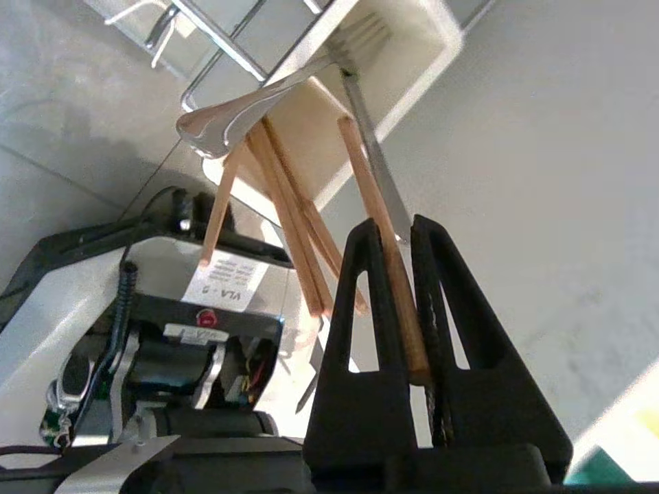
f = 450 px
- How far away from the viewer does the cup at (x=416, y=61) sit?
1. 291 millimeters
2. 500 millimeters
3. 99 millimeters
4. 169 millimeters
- 1
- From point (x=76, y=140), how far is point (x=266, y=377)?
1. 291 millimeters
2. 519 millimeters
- 2
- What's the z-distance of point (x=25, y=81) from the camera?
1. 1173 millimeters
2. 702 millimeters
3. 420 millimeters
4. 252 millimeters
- 2
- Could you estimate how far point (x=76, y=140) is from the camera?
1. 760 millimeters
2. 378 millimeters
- 1
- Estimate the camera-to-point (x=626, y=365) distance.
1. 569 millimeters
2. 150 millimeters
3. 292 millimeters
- 2
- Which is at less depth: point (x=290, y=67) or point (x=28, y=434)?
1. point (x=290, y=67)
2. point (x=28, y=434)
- 1
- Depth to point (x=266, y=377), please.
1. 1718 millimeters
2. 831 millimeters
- 2
